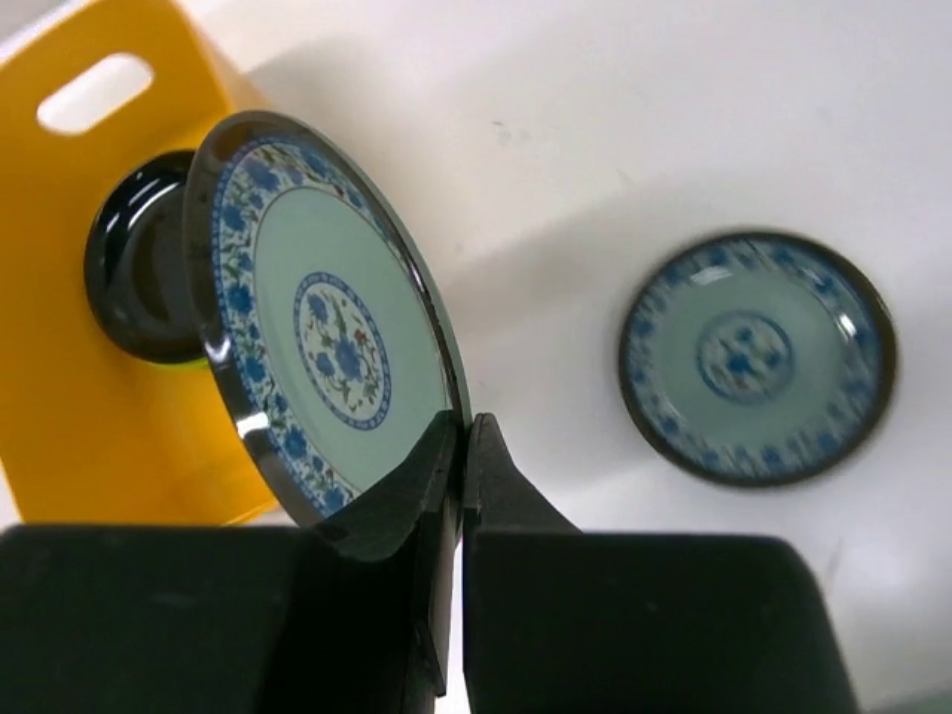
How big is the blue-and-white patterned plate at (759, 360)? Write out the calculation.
True size ≈ 14.9 cm
Opposite edges: (621, 359), (896, 359)
Apparent size = 896 - 621 = 275 px
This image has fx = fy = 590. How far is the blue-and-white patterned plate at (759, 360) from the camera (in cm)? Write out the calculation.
Distance from the camera = focal length × true size / apparent size = 590 × 14.9 / 275 = 32.0 cm
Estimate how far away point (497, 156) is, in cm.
39.5
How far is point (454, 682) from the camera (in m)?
0.070
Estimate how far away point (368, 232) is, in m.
0.158
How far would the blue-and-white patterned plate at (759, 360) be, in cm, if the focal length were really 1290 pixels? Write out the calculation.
Distance from the camera = focal length × true size / apparent size = 1290 × 14.9 / 275 = 69.9 cm
